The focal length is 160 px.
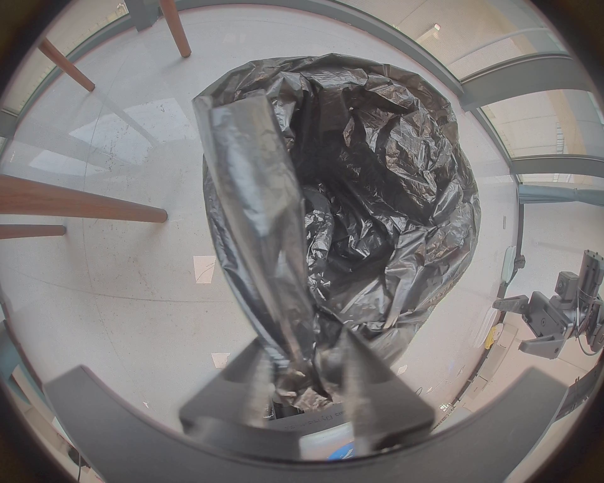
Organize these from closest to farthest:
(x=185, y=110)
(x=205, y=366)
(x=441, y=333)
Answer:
(x=185, y=110) → (x=205, y=366) → (x=441, y=333)

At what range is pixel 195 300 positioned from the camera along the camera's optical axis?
0.308 metres

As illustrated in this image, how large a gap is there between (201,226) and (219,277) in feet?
0.371

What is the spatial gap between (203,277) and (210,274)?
0.72 inches

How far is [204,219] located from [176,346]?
32.6 cm

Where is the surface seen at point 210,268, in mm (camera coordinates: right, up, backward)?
(-191, -55, -313)

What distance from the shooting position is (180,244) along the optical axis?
0.288 metres

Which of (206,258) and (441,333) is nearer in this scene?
(206,258)

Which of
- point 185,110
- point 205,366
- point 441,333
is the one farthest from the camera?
point 441,333

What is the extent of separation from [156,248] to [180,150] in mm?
212

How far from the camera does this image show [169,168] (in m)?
0.261

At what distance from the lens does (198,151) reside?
27.6 cm

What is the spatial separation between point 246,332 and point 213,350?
103 millimetres

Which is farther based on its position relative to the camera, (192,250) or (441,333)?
(441,333)

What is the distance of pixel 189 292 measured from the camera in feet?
0.993

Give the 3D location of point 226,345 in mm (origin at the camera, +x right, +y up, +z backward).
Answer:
(-186, -253, -337)

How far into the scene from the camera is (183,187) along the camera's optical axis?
0.277 meters

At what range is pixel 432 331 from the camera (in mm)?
595

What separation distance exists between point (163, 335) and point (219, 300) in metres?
0.186

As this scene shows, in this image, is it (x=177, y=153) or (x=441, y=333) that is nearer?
(x=177, y=153)

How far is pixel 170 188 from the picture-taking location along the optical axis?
0.268 metres

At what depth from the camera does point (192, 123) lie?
0.862 feet

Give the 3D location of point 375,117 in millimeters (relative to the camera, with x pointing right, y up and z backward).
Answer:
(61, 104, -108)
